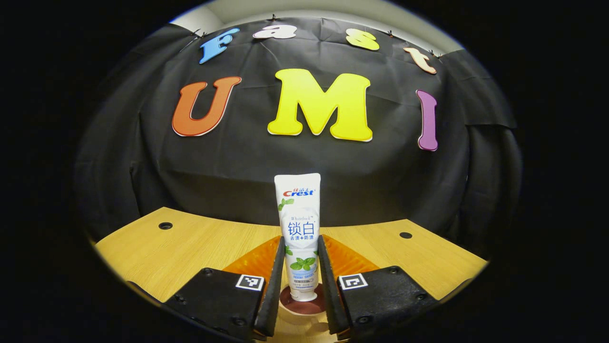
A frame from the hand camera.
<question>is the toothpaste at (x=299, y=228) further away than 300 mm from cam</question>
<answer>no</answer>
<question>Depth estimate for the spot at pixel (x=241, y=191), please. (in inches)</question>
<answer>17.9 in</answer>
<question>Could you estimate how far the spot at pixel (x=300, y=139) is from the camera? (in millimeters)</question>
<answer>455 mm</answer>
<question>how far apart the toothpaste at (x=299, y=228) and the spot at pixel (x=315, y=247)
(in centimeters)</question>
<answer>2.8 cm</answer>
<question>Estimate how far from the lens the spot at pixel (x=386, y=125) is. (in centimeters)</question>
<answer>45.4 cm</answer>
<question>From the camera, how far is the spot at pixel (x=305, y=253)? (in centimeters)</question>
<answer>12.5 cm</answer>
